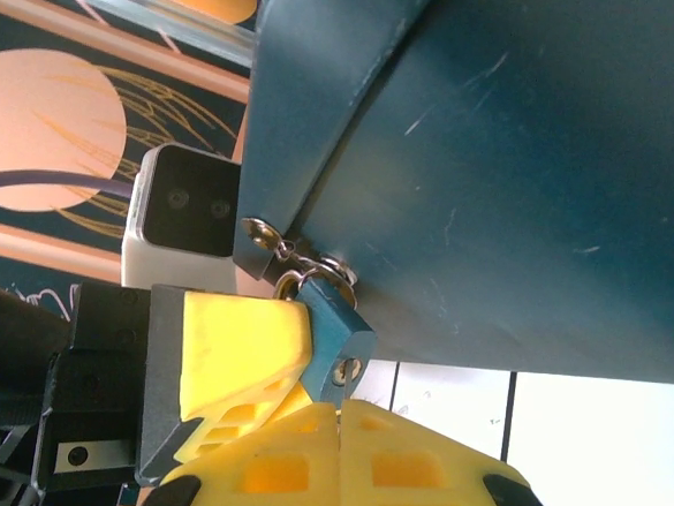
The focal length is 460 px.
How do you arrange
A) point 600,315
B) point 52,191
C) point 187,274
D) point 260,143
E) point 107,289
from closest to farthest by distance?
point 600,315 → point 260,143 → point 107,289 → point 187,274 → point 52,191

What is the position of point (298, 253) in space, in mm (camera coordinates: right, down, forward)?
(-10, 0, 121)

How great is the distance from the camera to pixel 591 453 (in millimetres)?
148

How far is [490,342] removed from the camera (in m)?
0.09

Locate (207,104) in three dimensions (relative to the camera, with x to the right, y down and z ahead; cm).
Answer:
(-21.8, -25.0, 76.5)

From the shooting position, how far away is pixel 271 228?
115 millimetres

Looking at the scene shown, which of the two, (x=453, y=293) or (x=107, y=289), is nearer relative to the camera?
(x=453, y=293)

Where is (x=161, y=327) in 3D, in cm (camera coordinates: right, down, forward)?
(-5.3, 2.2, 13.5)

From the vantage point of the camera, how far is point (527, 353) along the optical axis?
8.8cm

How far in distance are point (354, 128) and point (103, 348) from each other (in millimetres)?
132

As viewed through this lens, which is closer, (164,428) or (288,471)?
(288,471)

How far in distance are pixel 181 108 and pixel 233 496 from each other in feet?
2.55

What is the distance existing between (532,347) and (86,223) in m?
0.72

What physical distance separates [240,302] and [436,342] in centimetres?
5.2

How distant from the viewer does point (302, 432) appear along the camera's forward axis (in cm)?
7.7

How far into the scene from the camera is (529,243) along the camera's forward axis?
0.203 ft

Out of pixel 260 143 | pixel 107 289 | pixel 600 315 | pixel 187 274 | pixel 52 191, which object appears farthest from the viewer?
pixel 52 191

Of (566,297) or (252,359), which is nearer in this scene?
(566,297)

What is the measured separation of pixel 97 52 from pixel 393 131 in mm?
815

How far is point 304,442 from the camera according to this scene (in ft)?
0.24

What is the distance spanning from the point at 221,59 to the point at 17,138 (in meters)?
0.34

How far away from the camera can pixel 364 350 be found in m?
0.11

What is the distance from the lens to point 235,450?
0.232 feet
